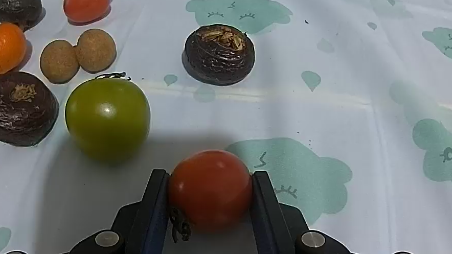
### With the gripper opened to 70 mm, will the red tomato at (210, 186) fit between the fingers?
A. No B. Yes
B

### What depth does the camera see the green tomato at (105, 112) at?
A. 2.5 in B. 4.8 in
B

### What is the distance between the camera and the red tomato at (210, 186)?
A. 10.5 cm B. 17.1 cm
A

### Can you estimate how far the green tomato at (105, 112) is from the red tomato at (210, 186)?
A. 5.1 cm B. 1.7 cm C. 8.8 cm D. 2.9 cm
A

